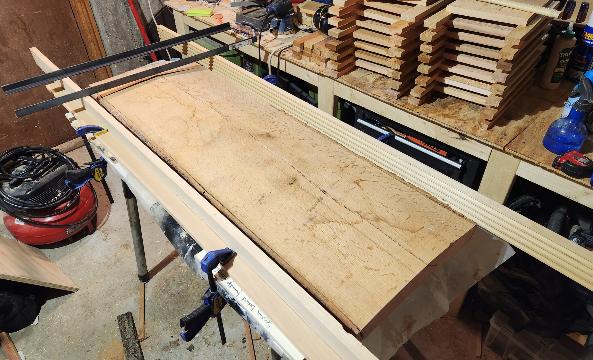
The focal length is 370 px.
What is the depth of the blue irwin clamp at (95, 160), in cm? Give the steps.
Opposite edges: (78, 127), (113, 201)
Real size ~ 33.0 cm
Size in pixels = sqrt((113 - 78)**2 + (201 - 127)**2) = 82 px
Depth = focal length * real size / size in pixels = 370 * 33.0 / 82 = 148.9 cm
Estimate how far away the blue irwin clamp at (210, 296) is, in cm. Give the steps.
Opposite edges: (233, 250), (222, 344)
Real size ~ 26.7 cm
Size in pixels = sqrt((233 - 222)**2 + (344 - 250)**2) = 95 px
Depth = focal length * real size / size in pixels = 370 * 26.7 / 95 = 104.0 cm
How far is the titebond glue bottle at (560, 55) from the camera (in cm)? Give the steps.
Opposite edges: (572, 21), (548, 89)
Real size ~ 34.5 cm
Size in pixels = sqrt((572 - 548)**2 + (89 - 21)**2) = 72 px
Depth = focal length * real size / size in pixels = 370 * 34.5 / 72 = 177.3 cm
